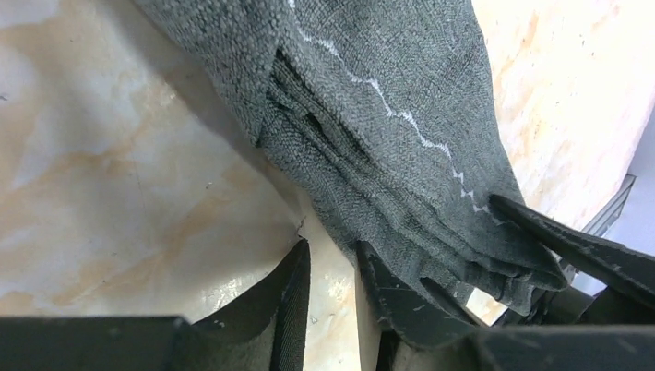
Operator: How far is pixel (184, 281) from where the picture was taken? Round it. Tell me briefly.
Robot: The camera sees pixel (184, 281) at a depth of 12 cm.
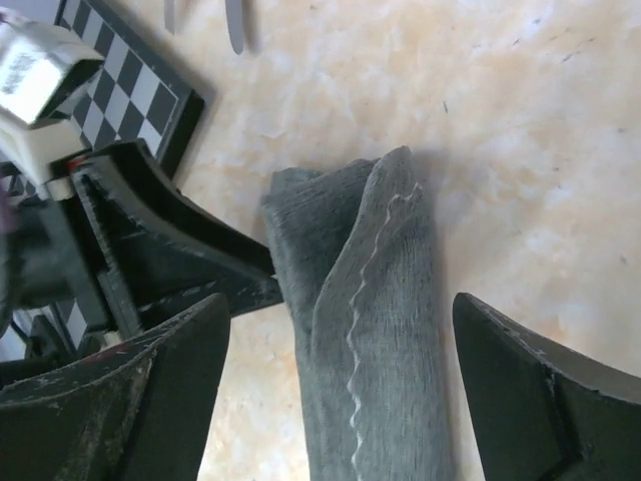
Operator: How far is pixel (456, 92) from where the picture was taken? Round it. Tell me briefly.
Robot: The camera sees pixel (456, 92) at a depth of 22 cm.
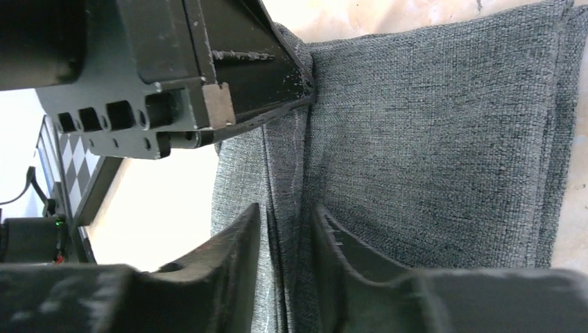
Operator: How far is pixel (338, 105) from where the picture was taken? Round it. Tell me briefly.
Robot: The camera sees pixel (338, 105) at a depth of 15 cm.
